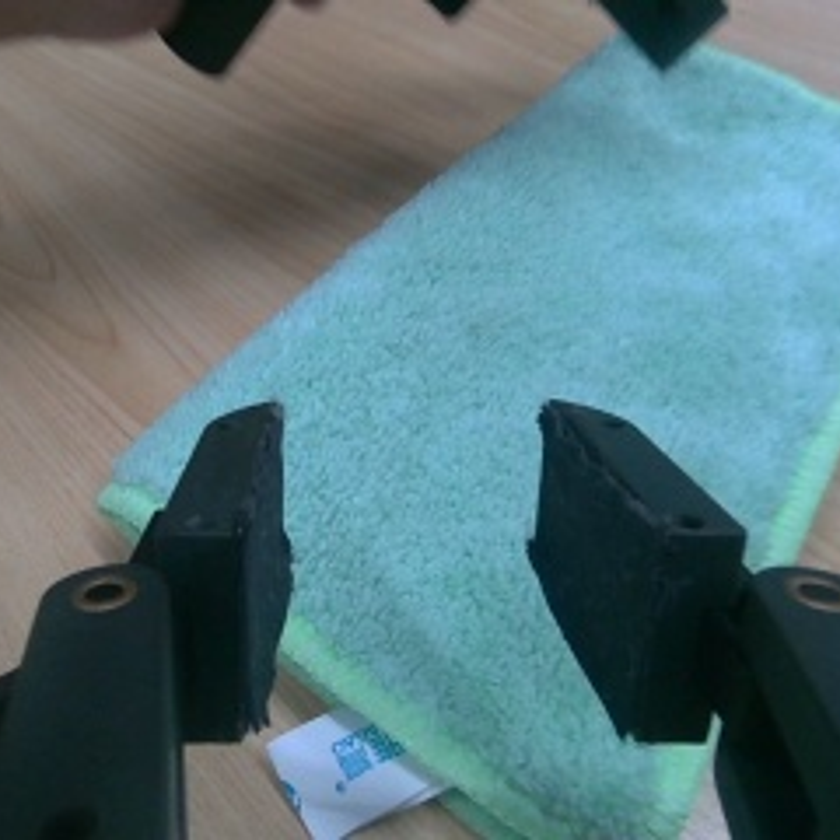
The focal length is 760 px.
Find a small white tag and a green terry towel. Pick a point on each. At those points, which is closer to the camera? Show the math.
Small white tag: at (351, 778), depth: about 13.7 cm
Green terry towel: at (656, 267), depth: about 21.2 cm
Depths: 13.7 < 21.2
Answer: small white tag
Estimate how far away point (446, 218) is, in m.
0.227
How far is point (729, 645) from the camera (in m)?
0.070
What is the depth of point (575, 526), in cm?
9.1
